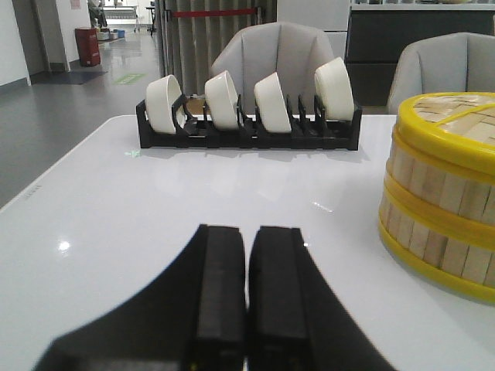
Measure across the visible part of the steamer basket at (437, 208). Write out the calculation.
Real size ≈ 20.5 cm
Edge pixels: (436, 93), (436, 280)
Size in the image = 280 - 93 = 187 px
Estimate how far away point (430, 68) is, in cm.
101.2
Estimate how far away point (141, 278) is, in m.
0.38
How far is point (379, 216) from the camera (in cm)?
45.9
